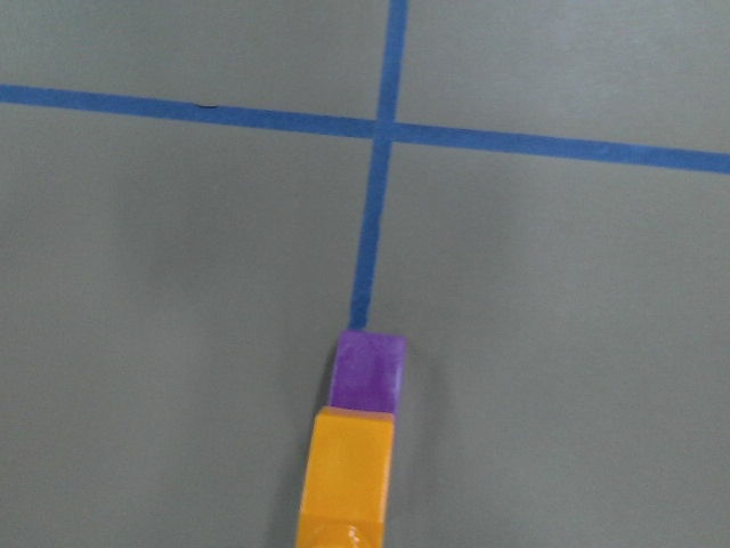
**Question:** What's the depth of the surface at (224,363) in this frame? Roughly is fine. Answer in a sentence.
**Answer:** I'd estimate 28 centimeters.

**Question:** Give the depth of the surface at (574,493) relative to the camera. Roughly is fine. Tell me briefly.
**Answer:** 26 centimeters, roughly.

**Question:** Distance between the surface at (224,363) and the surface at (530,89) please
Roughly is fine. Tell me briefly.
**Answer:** Close to 22 centimeters.

